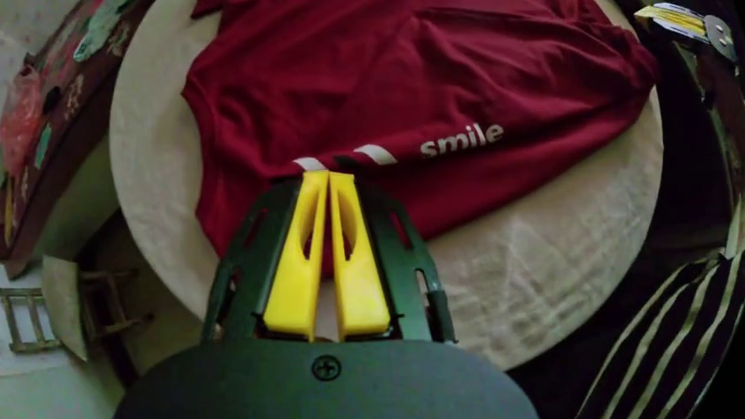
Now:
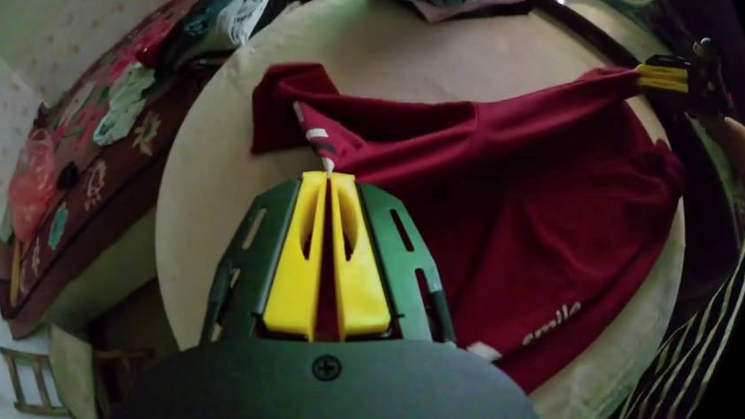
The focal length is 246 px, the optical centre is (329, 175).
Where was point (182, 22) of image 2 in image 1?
out of view
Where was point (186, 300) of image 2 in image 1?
[124, 141]
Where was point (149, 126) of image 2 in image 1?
[121, 32]
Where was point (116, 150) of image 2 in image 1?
[93, 61]
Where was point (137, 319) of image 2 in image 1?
[123, 239]
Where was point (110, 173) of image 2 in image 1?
[87, 81]
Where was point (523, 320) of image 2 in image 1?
[417, 125]
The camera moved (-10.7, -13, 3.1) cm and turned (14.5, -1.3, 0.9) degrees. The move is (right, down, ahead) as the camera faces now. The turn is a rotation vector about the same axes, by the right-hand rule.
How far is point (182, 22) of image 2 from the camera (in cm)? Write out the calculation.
In image 1: out of view, so can't triangulate
Depth by eye: about 44.2 cm
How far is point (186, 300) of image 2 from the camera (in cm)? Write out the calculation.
In image 1: (124, 141)
Lens distortion: too large to triangulate
Depth by eye: about 25.9 cm
